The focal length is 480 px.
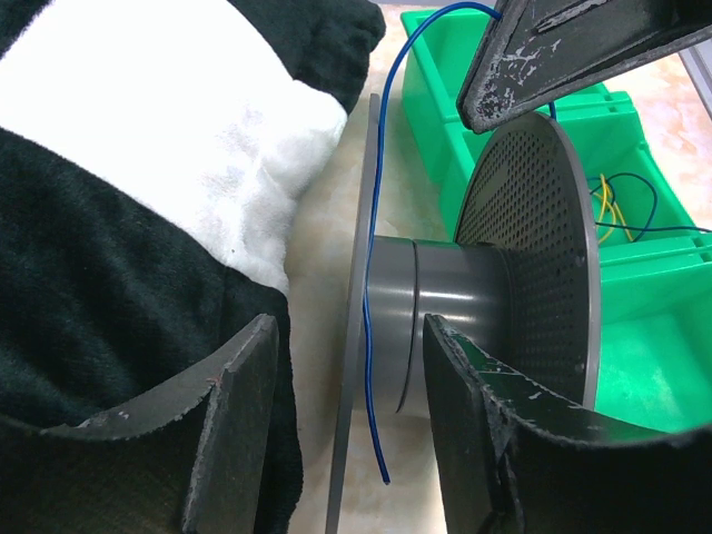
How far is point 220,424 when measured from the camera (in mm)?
80

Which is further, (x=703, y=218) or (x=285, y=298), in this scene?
(x=703, y=218)

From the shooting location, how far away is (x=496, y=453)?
0.239 ft

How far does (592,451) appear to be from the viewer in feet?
0.14

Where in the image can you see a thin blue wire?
(368, 277)

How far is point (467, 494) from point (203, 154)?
0.19 meters

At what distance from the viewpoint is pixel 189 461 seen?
66mm

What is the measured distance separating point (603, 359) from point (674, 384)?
1.91 inches

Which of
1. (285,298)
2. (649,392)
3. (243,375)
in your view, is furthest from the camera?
(649,392)

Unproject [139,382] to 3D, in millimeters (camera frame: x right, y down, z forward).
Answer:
(-73, 39, 161)

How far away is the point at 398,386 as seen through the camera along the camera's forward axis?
18.2 cm

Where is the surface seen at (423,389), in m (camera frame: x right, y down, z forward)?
(0.026, 0.047, 0.185)

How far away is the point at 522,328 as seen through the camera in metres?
0.17

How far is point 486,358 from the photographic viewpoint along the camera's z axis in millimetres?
110

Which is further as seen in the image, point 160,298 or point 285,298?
point 285,298

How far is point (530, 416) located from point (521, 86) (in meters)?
0.12

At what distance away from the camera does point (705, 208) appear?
1.314 ft
